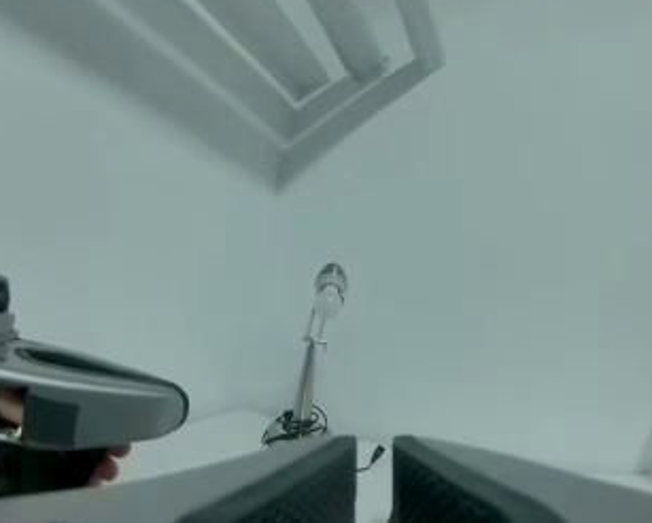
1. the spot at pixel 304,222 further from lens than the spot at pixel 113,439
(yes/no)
yes
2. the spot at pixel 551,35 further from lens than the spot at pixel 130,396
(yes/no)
yes
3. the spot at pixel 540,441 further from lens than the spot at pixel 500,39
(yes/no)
no
